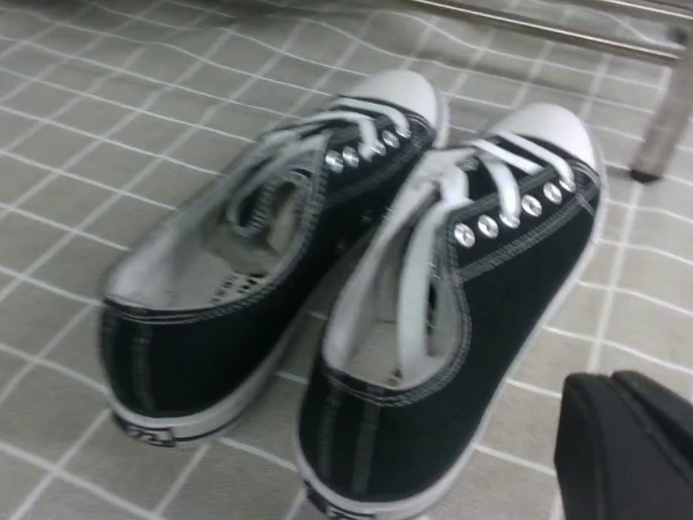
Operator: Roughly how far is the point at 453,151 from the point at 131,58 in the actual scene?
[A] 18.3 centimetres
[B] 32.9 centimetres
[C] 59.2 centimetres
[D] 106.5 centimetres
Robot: B
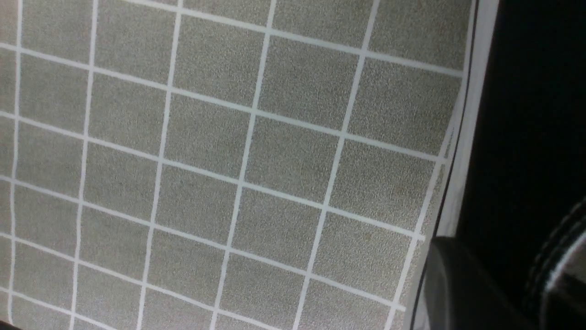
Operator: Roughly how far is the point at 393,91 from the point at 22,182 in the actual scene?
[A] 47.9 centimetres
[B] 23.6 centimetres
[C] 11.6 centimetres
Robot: B
